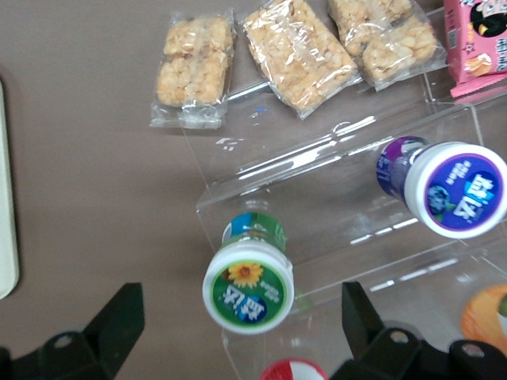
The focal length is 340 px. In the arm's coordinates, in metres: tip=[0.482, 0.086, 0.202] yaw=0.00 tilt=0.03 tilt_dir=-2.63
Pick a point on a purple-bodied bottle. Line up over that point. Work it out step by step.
Purple-bodied bottle: at (448, 186)
Where the gripper would land: (253, 247)
Gap right in the picture ≈ 0.110 m
Gap up in the picture ≈ 0.036 m
Picture right, in the arm's axes = (cos(yaw), sin(yaw)) = (cos(0.00), sin(0.00)) = (1.000, 0.000)
Picture up, in the arm's axes = (-sin(yaw), cos(yaw)) = (0.000, 1.000)
Move = gap right * picture right + gap up * picture up = 0.110 * (1.000, 0.000) + 0.036 * (0.000, 1.000) = (0.110, 0.036) m
Goal = tip + move = (0.482, 0.086) + (0.110, 0.036) = (0.592, 0.122) m
Distance to move = sqrt(0.110^2 + 0.036^2) = 0.116 m
Lined up before moving (within 0.02 m)? 0.116 >= 0.02, so no
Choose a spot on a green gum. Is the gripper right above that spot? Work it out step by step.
Green gum: at (248, 285)
Where the gripper would land: (253, 247)
Gap right in the picture ≈ -0.003 m
Gap up in the picture ≈ -0.021 m
Picture right, in the arm's axes = (cos(yaw), sin(yaw)) = (cos(0.00), sin(0.00)) = (1.000, 0.000)
Picture up, in the arm's axes = (-sin(yaw), cos(yaw)) = (0.000, 1.000)
Move = gap right * picture right + gap up * picture up = -0.003 * (1.000, 0.000) + (-0.021) * (0.000, 1.000) = (-0.003, -0.021) m
Goal = tip + move = (0.482, 0.086) + (-0.003, -0.021) = (0.479, 0.065) m
Distance to move = sqrt((-0.003)^2 + (-0.021)^2) = 0.021 m
Lined up (within 0.02 m)? 0.021 >= 0.02, so no
